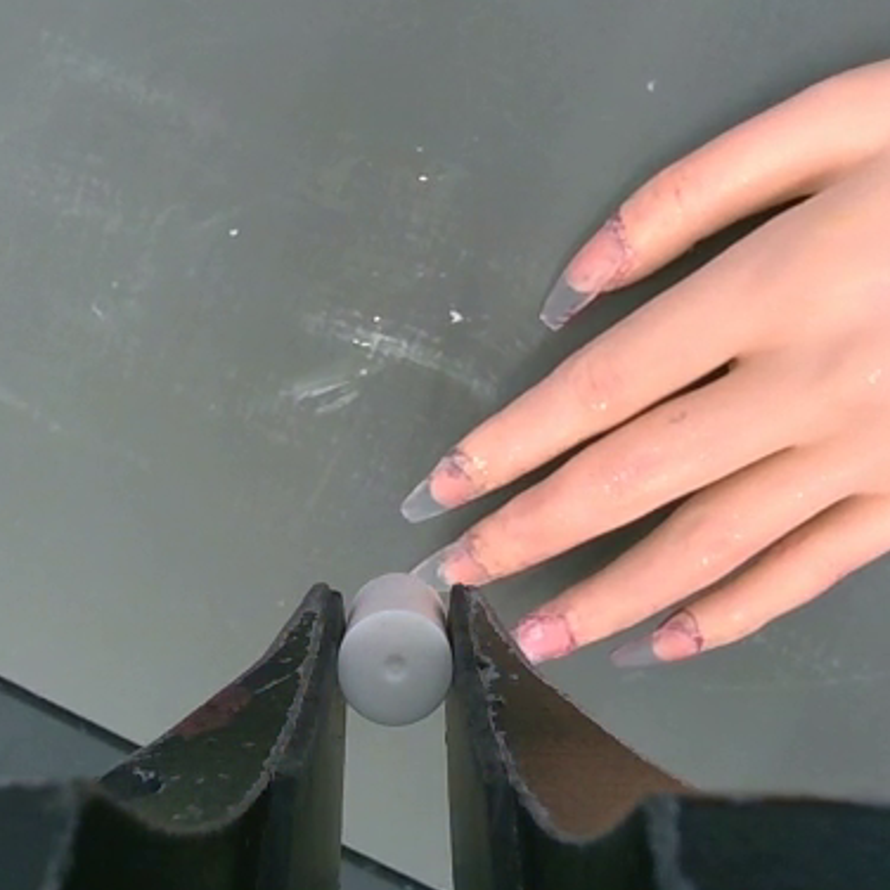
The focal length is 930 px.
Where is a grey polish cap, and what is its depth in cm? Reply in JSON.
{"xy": [396, 649], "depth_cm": 11.9}
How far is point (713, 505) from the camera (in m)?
0.183
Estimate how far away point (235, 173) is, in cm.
21.2
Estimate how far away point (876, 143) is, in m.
0.167
